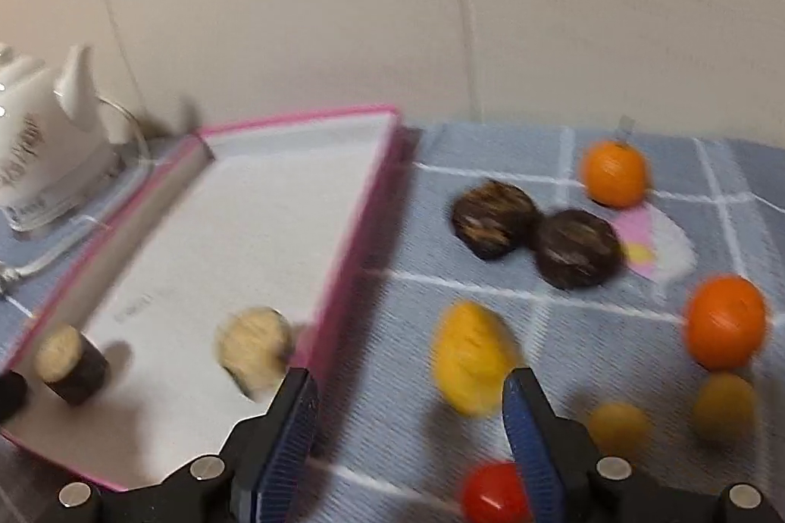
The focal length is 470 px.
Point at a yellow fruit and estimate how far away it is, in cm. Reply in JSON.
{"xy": [470, 358], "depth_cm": 16.3}
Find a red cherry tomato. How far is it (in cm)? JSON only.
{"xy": [495, 498], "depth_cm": 12.4}
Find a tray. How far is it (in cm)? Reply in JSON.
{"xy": [359, 248], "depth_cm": 23.6}
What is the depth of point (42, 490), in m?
0.15
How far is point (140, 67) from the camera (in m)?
0.43
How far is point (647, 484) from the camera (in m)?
0.07
